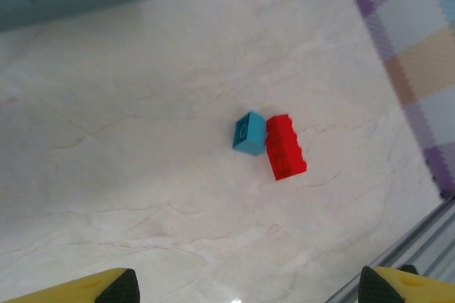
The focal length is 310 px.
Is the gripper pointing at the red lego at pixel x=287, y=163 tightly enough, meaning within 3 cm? No
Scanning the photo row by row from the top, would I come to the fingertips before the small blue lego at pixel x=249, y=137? No
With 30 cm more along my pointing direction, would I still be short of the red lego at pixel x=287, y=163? No
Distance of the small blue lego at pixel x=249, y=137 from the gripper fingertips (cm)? 20.9
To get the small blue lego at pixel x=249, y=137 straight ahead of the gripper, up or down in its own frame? down
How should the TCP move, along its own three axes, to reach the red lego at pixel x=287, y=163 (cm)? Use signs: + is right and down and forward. (4.2, 5.9, 21.2)
